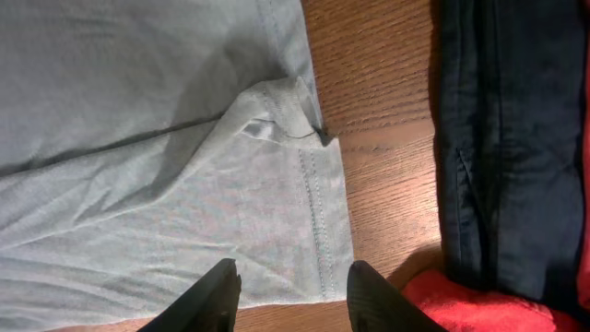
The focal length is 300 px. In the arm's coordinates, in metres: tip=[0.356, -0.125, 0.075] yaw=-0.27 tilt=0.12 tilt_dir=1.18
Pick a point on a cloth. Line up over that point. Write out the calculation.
Cloth: at (513, 41)
Going straight down, the gripper lands at: (290, 181)
Gap right in the image ~ 0.100 m
Gap up in the image ~ 0.074 m
Image right, in the arm's axes = (cos(yaw), sin(yaw)) = (cos(-0.27), sin(-0.27)) = (0.964, -0.267)
Image up, in the arm's axes = (-sin(yaw), cos(yaw)) = (0.267, 0.964)
Move = gap right * image right + gap up * image up = 0.100 * (0.964, -0.267) + 0.074 * (0.267, 0.964) = (0.116, 0.045) m
Goal = tip + move = (0.356, -0.125) + (0.116, 0.045) = (0.472, -0.080) m
Distance to move = sqrt(0.116**2 + 0.045**2) = 0.124 m
Lined up before moving (within 0.02 m)? 0.124 >= 0.02, so no
